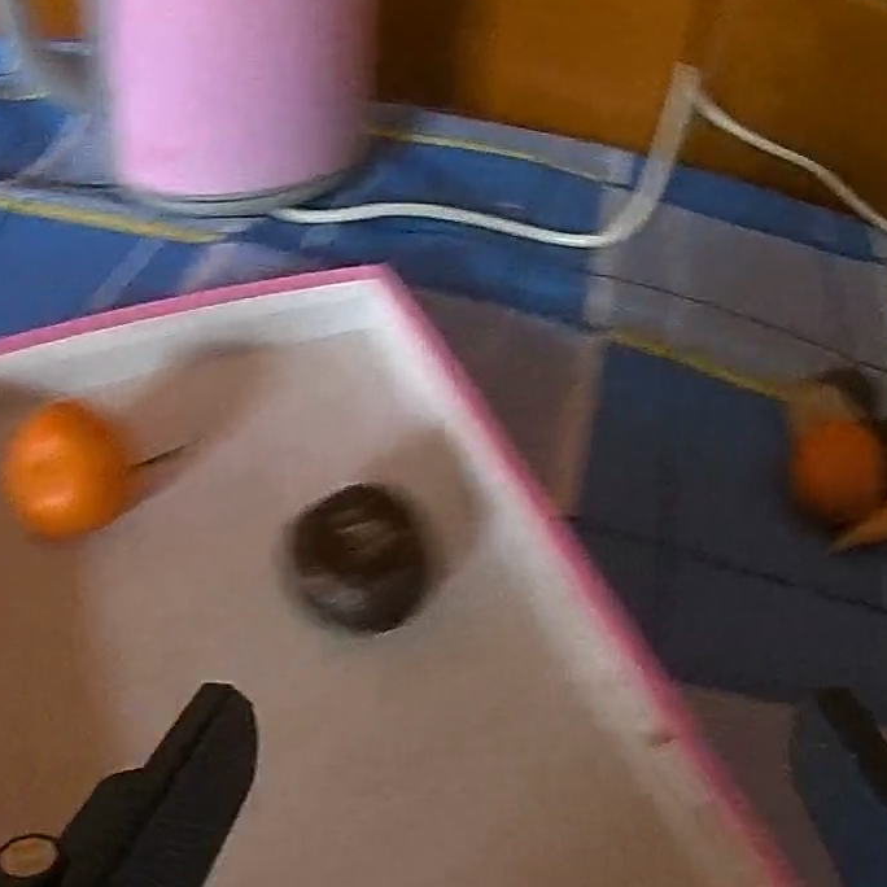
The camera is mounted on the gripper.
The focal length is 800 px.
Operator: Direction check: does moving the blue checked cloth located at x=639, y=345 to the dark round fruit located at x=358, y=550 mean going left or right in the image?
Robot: Left
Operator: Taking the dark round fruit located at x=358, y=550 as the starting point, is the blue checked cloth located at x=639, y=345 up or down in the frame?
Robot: Up
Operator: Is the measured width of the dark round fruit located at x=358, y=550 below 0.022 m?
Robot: No
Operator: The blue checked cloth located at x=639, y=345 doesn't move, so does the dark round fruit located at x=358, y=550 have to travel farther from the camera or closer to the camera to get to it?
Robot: Farther
